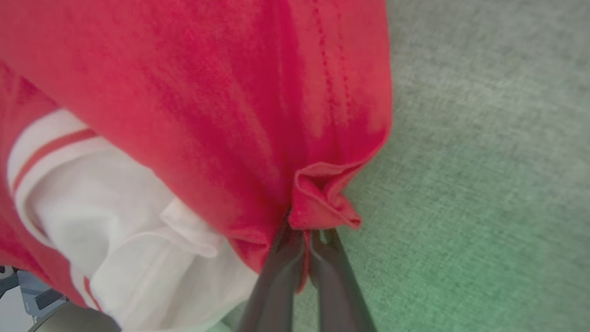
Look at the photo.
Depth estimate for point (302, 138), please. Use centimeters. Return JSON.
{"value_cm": 8.1}

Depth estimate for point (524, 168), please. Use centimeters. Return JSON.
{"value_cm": 6.5}

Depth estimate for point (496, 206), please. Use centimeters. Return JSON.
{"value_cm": 7.1}

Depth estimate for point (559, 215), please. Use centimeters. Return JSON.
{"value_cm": 6.4}

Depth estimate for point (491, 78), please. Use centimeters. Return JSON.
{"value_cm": 6.4}

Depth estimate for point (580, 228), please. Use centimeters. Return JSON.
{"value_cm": 6.4}

